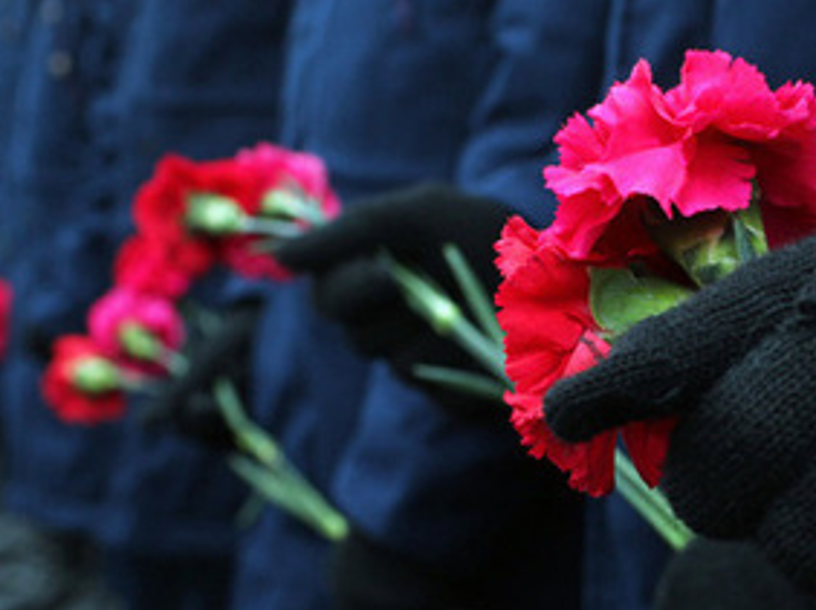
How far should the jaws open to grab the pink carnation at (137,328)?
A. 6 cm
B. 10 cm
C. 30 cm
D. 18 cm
A. 6 cm
